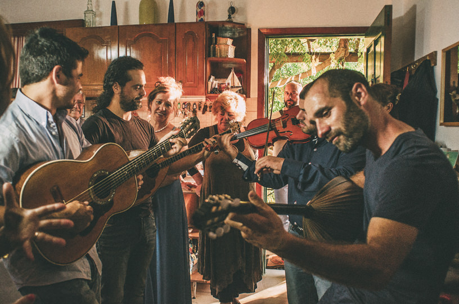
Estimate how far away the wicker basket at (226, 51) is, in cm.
362.1
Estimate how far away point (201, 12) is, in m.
3.768
